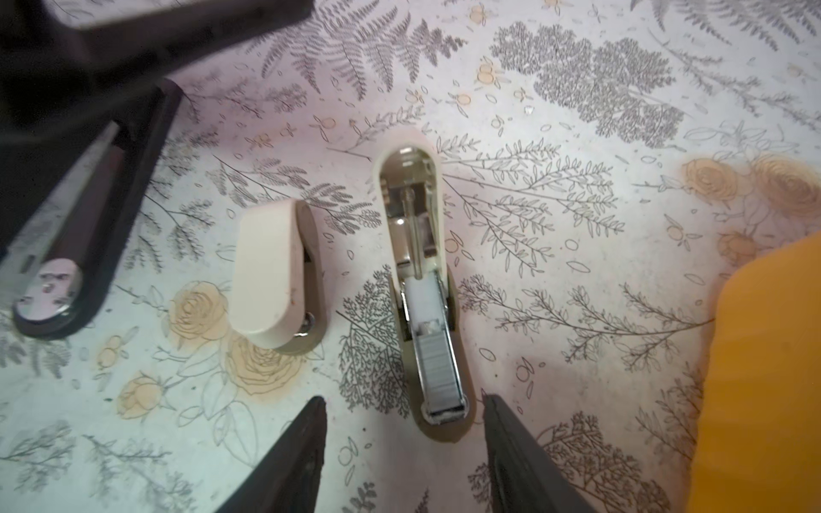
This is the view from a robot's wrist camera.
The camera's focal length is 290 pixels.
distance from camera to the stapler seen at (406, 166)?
0.090 m
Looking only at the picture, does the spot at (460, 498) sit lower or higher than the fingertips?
lower
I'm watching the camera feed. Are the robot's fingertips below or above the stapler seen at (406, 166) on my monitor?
below
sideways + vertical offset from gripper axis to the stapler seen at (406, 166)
0.002 m right; 0.069 m up
